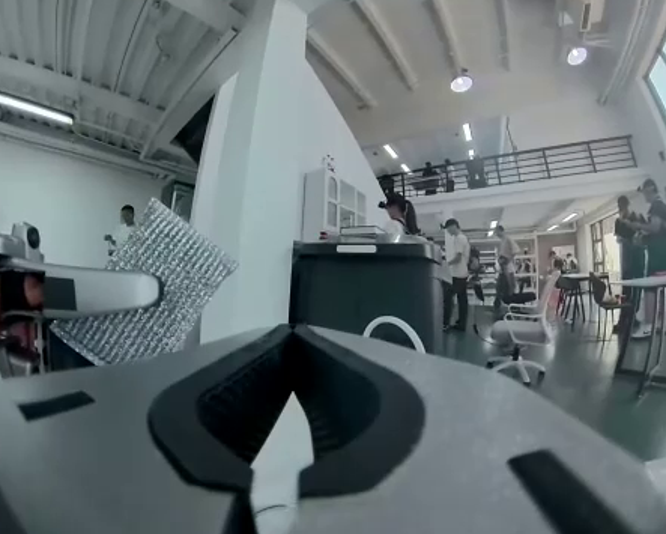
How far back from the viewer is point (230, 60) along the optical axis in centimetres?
109.8

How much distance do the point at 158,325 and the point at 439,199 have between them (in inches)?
259.12

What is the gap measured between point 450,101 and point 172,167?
642.5 centimetres

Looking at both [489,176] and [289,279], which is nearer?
[289,279]

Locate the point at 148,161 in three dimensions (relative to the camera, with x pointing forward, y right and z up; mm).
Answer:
(2579, -2915, 1545)

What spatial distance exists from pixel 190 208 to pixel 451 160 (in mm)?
6283

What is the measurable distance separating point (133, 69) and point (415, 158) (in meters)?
6.63

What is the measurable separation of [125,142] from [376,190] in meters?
4.22

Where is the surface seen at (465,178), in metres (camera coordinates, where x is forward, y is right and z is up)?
(5.428, 3.605, 2.171)

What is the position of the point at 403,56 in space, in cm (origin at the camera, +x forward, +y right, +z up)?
(374.3, 184.9, 461.5)

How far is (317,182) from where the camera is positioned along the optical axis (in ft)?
7.26

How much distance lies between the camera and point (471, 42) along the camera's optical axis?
10.243 feet

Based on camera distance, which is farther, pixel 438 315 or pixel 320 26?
pixel 320 26

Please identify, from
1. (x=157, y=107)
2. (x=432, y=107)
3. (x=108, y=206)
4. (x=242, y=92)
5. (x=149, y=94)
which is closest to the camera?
(x=242, y=92)

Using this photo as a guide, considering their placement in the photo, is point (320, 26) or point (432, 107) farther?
point (432, 107)

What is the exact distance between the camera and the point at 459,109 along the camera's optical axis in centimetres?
446.4

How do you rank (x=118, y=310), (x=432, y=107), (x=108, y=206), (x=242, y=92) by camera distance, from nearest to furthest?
(x=118, y=310), (x=242, y=92), (x=108, y=206), (x=432, y=107)

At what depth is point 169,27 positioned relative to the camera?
0.82m

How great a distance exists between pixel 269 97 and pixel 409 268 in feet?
2.66

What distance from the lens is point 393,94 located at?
16.281 feet

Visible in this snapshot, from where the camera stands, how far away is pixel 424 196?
5.90 m

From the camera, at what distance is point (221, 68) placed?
1158 millimetres

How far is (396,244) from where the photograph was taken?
71.9cm
